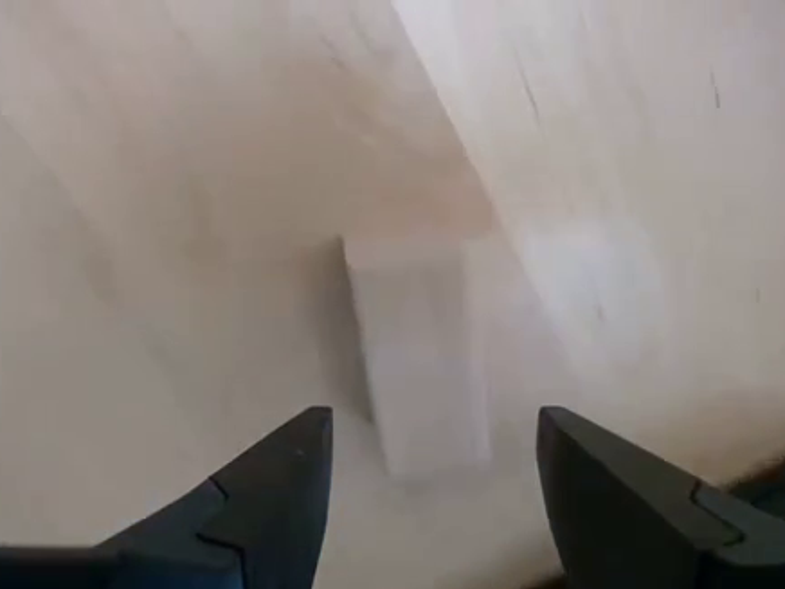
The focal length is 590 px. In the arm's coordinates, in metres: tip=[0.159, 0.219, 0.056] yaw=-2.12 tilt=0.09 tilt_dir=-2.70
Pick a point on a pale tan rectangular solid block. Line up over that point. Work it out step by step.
Pale tan rectangular solid block: pixel (409, 269)
Spot straight below the gripper: (398, 302)
Error right in the picture ≈ 0.004 m
Error up in the picture ≈ 0.009 m
Picture right, in the arm's axes = (cos(yaw), sin(yaw)) = (cos(-2.12), sin(-2.12)) = (-0.522, -0.853)
Picture up, in the arm's axes = (-sin(yaw), cos(yaw)) = (0.853, -0.522)
Move = error right × picture right + error up × picture up = 0.004 × (-0.522, -0.853) + 0.009 × (0.853, -0.522) = (0.006, -0.008) m
Target = tip + move = (0.159, 0.219) + (0.006, -0.008) = (0.165, 0.211) m
Distance to move = √(0.006² + (-0.008)²) = 0.010 m
Lined up before moving (within 0.02 m)? 0.010 < 0.02, so yes
